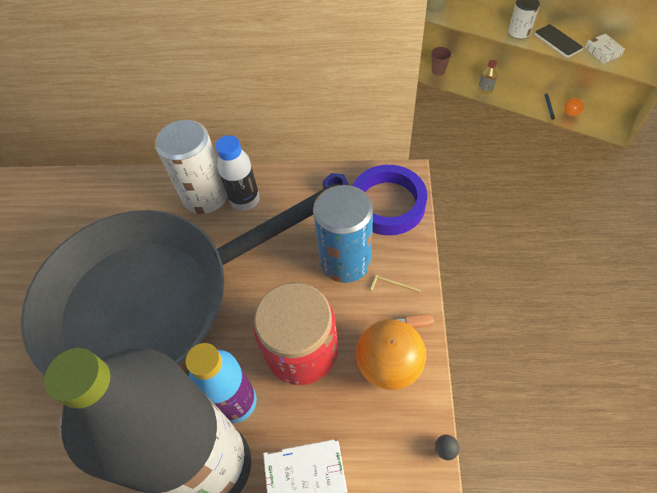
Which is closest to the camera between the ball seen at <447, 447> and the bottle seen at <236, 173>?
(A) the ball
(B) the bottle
A
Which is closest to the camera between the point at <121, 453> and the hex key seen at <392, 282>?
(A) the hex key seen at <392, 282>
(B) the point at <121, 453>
B
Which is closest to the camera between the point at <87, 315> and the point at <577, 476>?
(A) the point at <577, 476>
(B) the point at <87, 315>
B
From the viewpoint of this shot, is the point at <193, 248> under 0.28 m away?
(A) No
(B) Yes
A
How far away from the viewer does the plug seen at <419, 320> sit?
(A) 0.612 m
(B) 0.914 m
A
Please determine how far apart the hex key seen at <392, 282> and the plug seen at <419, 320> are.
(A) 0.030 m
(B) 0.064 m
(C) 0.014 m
B
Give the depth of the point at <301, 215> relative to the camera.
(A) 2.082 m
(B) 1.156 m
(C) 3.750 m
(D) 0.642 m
D
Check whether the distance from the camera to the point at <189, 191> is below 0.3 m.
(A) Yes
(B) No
B
